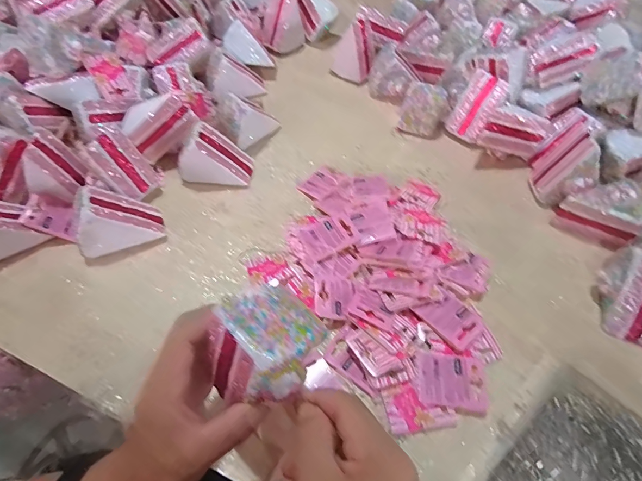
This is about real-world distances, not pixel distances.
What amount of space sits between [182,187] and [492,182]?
41.6 cm

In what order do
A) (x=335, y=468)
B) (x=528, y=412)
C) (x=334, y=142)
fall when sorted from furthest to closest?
(x=334, y=142) → (x=528, y=412) → (x=335, y=468)

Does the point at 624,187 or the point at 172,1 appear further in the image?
the point at 172,1

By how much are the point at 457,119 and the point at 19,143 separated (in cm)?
56.8

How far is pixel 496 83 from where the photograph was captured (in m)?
0.54

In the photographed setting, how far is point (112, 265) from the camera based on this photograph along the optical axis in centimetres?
42.5

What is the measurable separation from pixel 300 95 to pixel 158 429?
54.7cm

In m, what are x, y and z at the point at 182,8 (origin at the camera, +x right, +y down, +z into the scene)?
(-0.231, -0.385, 0.627)

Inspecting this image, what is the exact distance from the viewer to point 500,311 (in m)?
0.43

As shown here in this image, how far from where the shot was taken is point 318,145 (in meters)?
0.57

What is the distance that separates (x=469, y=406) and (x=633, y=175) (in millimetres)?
392

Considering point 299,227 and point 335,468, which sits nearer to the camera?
point 335,468

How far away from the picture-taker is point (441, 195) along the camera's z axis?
0.51 meters

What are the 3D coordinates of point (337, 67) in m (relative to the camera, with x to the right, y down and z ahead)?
(0.026, -0.290, 0.645)

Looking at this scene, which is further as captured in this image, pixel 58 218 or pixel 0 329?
pixel 58 218

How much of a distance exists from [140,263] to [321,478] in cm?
32.1

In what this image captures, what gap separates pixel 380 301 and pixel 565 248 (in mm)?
249

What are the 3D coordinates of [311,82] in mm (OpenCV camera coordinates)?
(-17, -273, 662)

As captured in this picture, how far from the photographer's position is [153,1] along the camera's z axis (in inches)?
24.10

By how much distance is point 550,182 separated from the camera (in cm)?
50.4

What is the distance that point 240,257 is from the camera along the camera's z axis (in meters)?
0.44

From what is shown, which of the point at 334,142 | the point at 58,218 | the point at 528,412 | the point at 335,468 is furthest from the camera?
the point at 334,142

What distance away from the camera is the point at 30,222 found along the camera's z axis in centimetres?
41.2
